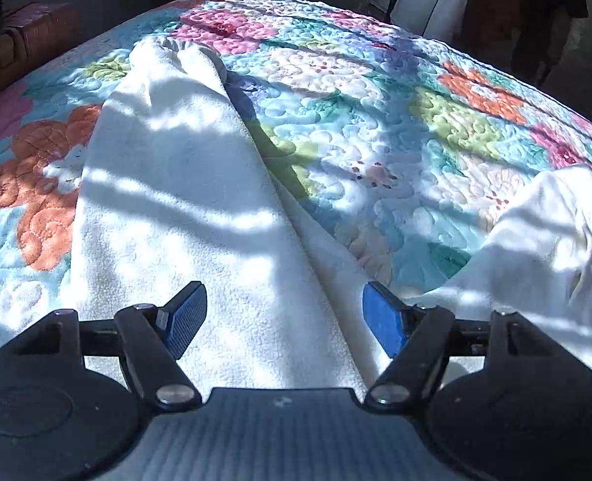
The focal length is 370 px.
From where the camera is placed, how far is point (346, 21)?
1.927 ft

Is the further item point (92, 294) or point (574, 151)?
point (574, 151)

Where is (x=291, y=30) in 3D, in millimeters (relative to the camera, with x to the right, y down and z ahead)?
(-5, -333, 514)

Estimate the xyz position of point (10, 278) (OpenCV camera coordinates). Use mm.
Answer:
(-196, 32, 195)

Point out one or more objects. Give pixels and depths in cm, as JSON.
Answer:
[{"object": "white fleece garment", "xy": [178, 204], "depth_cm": 24.6}, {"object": "gathered cuff", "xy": [178, 52], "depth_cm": 35.2}, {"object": "floral quilt", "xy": [423, 111], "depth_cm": 42.7}]

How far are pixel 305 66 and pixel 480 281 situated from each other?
346mm

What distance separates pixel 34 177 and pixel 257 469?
304mm

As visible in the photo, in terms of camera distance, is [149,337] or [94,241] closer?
[149,337]

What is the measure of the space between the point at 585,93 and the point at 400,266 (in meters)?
1.147

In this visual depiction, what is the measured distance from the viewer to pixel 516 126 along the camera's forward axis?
1.519ft

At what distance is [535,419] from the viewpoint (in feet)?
0.160

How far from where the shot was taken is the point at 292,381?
187mm

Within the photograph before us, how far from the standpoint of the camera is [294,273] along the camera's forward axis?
8.37 inches

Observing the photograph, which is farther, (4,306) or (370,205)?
(370,205)

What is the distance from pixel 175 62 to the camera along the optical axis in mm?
330

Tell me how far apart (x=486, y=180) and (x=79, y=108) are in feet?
1.457

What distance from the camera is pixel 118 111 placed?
302mm

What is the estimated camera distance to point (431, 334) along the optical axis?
0.087 metres
